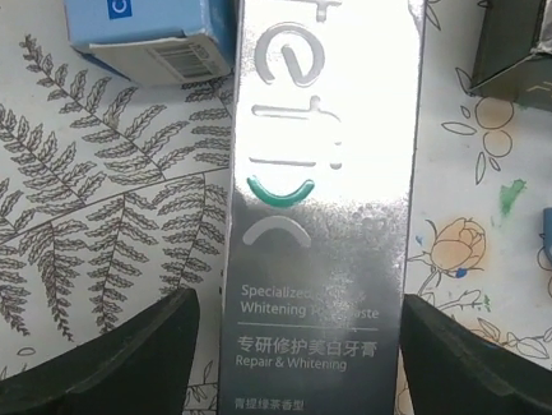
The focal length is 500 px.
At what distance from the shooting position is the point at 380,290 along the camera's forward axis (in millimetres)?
119

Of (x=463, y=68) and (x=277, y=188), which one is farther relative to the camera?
(x=463, y=68)

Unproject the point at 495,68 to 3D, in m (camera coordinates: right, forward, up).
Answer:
(0.061, 0.139, 0.039)

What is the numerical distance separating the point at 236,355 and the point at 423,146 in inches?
3.41

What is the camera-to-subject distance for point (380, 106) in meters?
0.12

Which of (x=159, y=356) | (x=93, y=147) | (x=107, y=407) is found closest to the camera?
(x=107, y=407)

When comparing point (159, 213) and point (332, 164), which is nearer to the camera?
point (332, 164)

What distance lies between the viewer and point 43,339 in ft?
0.49

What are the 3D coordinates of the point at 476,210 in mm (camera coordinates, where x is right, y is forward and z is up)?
(64, 156, -1)

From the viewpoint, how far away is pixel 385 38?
117mm

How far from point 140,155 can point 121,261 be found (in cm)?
3.2

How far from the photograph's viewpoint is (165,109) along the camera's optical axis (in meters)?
0.15

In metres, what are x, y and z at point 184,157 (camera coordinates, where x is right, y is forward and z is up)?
(-0.027, 0.153, 0.015)

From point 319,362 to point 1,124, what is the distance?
11.3cm

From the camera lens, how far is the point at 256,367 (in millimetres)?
118

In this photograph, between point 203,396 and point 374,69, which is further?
point 203,396

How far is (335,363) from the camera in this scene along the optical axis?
0.12 meters

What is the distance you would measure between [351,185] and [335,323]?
33 millimetres

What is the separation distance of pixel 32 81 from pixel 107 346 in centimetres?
9.0

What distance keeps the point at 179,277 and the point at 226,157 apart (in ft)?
0.13

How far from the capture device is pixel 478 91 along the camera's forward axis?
153 millimetres

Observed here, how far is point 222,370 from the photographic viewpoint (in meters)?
0.12

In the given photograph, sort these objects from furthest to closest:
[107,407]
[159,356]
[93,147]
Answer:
[93,147], [159,356], [107,407]
